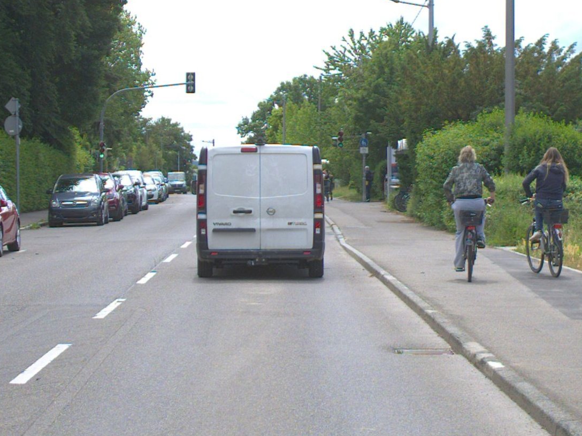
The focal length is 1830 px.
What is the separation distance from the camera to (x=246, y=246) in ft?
83.9

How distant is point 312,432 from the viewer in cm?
1124

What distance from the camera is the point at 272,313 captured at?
20.5m

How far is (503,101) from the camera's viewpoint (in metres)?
56.6

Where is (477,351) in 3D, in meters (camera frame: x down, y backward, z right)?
(1.13, -15.61, 1.59)

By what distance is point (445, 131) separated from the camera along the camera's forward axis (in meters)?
56.8

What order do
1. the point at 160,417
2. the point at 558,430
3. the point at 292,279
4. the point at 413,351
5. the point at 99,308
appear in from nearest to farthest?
the point at 558,430
the point at 160,417
the point at 413,351
the point at 99,308
the point at 292,279

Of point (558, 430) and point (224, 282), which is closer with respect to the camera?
point (558, 430)

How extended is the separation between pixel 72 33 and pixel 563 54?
851 inches

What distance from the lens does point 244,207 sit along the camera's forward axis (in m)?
25.4

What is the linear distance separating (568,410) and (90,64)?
227 feet

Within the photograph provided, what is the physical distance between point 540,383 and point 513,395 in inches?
8.8

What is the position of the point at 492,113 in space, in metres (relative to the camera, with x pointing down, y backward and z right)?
(-3.18, -55.85, 6.15)

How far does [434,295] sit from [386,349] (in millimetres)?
5924

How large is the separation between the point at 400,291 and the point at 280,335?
671 centimetres

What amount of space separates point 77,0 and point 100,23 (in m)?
1.58

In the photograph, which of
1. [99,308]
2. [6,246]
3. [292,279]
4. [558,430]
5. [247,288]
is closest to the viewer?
[558,430]

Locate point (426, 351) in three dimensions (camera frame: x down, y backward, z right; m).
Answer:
(1.19, -16.44, 1.21)

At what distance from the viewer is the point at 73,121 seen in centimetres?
7901

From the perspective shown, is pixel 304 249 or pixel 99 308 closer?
pixel 99 308

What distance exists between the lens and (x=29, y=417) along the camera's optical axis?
11716mm

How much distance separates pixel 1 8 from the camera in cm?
6613

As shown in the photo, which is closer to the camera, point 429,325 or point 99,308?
point 429,325
